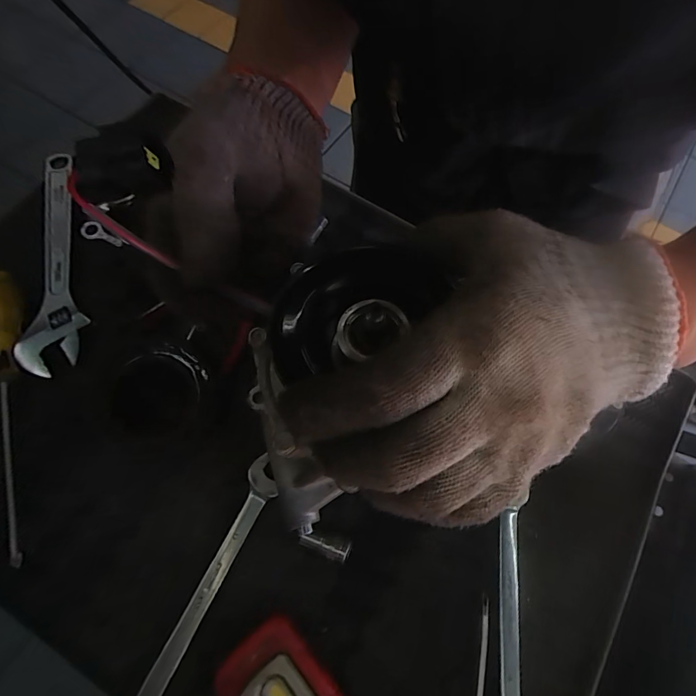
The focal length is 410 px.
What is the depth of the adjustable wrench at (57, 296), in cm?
39.1
